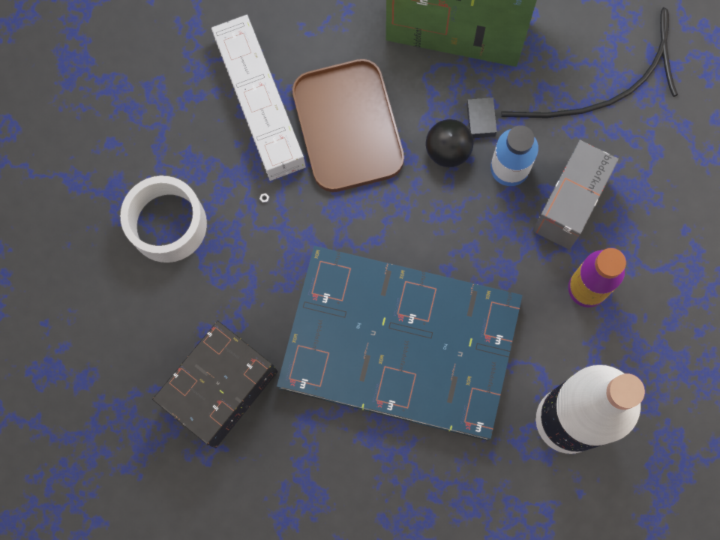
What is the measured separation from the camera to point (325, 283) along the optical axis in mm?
1252

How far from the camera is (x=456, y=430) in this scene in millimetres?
1212

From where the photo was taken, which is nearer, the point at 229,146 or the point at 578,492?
the point at 578,492

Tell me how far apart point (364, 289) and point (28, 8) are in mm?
562

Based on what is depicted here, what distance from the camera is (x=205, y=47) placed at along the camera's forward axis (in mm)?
1349

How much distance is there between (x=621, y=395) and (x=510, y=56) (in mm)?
520

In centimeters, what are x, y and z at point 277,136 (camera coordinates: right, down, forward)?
(-9.8, -15.7, 127.7)

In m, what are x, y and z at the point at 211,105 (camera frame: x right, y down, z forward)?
(-0.182, -0.202, 1.332)

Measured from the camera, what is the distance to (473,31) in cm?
126.7

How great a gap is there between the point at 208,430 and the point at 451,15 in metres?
0.542

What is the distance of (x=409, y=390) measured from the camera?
48.15 inches

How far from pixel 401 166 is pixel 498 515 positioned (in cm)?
42.2

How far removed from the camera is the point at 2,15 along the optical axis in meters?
1.364

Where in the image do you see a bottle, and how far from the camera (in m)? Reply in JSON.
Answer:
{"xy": [597, 277], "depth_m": 1.160}

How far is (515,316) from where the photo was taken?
4.066 feet

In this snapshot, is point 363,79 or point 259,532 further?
point 363,79

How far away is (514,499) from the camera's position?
122.0 centimetres
